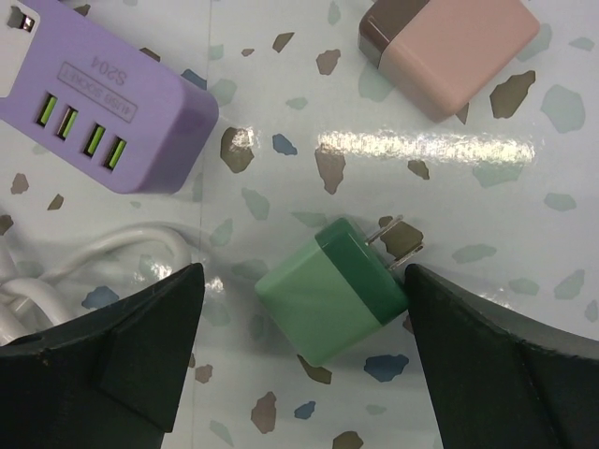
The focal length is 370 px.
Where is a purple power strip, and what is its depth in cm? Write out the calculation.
Pixel: (104, 112)
Edge pixels: (54, 153), (123, 41)
Apparent span = sqrt((123 - 54)**2 + (153 - 41)**2) = 132 px
Actual span ~ 4.9 cm
Depth = focal length * actual span / apparent span = 370 * 4.9 / 132 = 13.7 cm
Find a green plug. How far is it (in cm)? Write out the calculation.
Pixel: (328, 295)
Edge pixels: (282, 330), (416, 230)
Apparent span = sqrt((416 - 282)**2 + (330 - 230)**2) = 167 px
Actual span ~ 6.7 cm
Depth = focal length * actual span / apparent span = 370 * 6.7 / 167 = 14.8 cm
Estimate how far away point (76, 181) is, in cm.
16.8
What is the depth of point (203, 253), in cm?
16.4
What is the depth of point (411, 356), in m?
0.16
